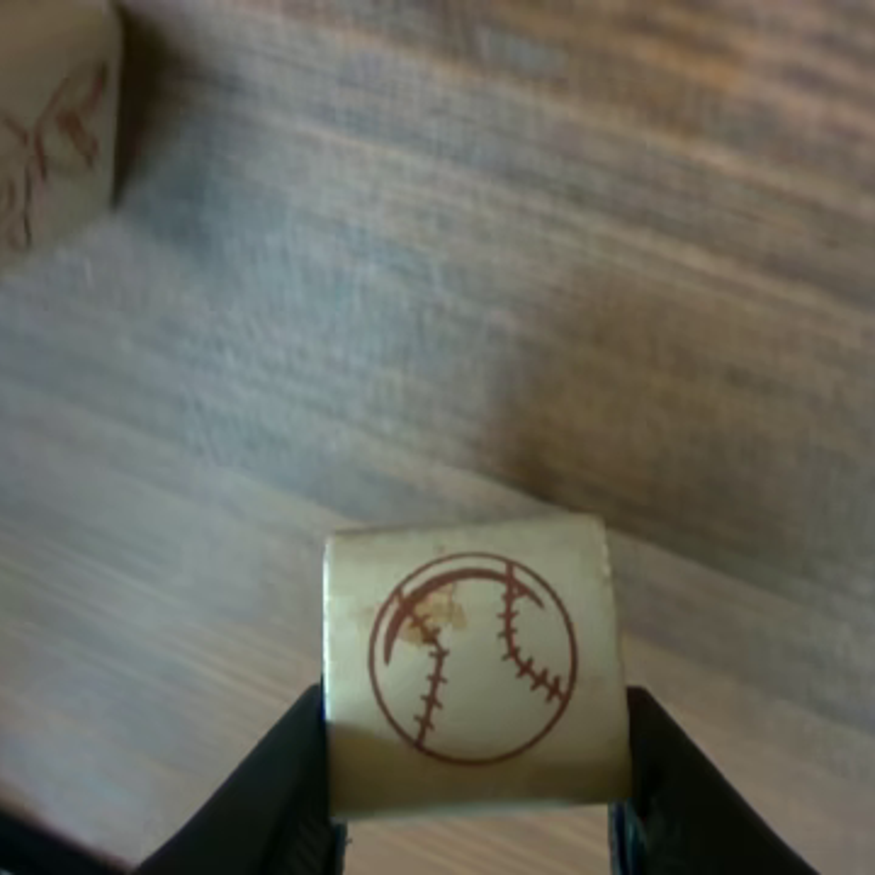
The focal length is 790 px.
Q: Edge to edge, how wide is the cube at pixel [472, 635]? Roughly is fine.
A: 31 mm.
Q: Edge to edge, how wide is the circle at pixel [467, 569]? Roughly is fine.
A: 22 mm.
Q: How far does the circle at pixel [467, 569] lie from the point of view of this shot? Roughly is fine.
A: 85 mm.
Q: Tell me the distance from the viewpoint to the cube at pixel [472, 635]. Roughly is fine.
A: 83 mm.
